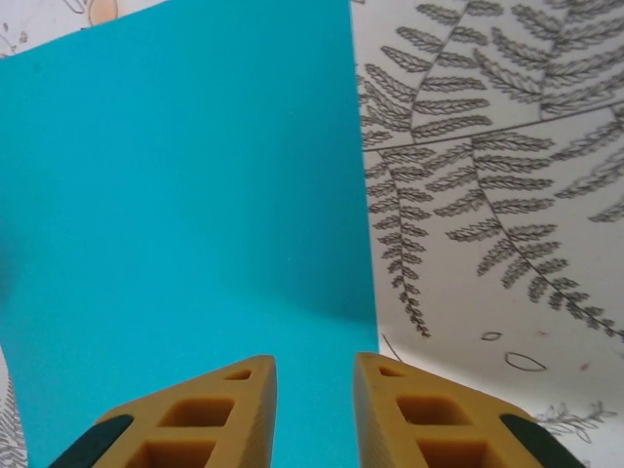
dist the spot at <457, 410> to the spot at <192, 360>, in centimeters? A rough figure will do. 10 cm
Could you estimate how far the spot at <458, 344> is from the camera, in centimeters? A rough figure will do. 10 cm
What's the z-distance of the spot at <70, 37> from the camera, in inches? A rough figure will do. 5 in
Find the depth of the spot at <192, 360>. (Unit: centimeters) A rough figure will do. 14 cm
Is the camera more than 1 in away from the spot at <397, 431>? yes
